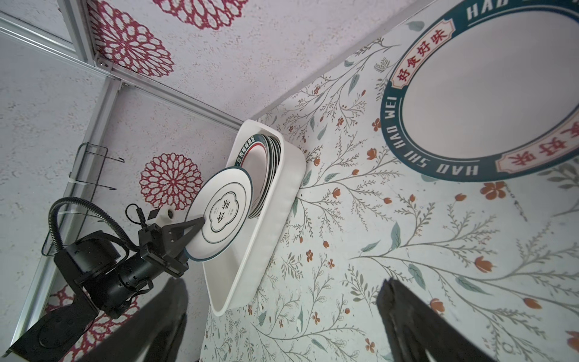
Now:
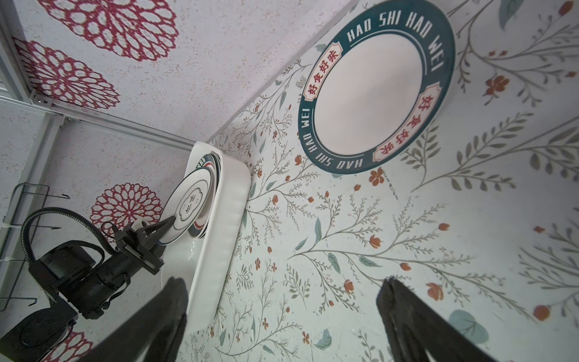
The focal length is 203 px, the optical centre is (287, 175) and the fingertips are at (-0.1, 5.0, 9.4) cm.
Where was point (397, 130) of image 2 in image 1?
[542, 136]
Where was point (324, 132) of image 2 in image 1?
[416, 128]
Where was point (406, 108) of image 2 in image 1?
[563, 110]
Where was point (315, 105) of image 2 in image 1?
[405, 94]
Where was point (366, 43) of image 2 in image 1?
[497, 22]
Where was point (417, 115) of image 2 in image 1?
out of view
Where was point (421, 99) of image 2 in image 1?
out of view
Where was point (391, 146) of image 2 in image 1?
[530, 156]
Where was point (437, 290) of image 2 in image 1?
out of view
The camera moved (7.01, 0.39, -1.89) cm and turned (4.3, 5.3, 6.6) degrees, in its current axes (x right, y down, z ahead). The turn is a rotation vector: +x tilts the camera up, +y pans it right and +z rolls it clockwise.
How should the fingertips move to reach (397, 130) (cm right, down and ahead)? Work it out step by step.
In image 1: (542, 136)
Lens distortion: small
Corrected for the turn = (542, 136) rotated by (-4.3, -5.3, -6.6) degrees = (491, 130)
Disparity in x = 491 − 397 = 94 px
Pixels from centre = 491 − 287 = 204 px
Depth = (focal length × move right − pixels from centre × move ahead) / disparity = (203 × 7.01 − 204 × (-1.89)) / 94 = (1423.03 − (-385.56)) / 94 = 1808.59 / 94 = 19.2 cm
Right of the camera ≈ 10.4 cm
Down from the camera ≈ -4.1 cm
From the fingertips = (right, down, depth) − fingertips = (10.4, -4.1, 19.2) − (-0.1, 5.0, 9.4) = (10.5, -9.1, 9.8) cm
Would the fingertips close on that exact spot? no
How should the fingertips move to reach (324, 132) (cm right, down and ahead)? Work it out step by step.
In image 1: (416, 128)
Lens distortion: small
Corrected for the turn = (416, 128) rotated by (-4.3, -5.3, -6.6) degrees = (384, 133)
Disparity in x = 384 − 324 = 60 px
Pixels from centre = 384 − 287 = 97 px
Depth = (focal length × move right − pixels from centre × move ahead) / disparity = (203 × 7.01 − 97 × (-1.89)) / 60 = (1423.03 − (-183.33)) / 60 = 1606.36 / 60 = 26.8 cm
Right of the camera ≈ 4.9 cm
Down from the camera ≈ -5.3 cm
From the fingertips = (right, down, depth) − fingertips = (4.9, -5.3, 26.8) − (-0.1, 5.0, 9.4) = (5.0, -10.3, 17.4) cm
Would the fingertips close on that exact spot? no
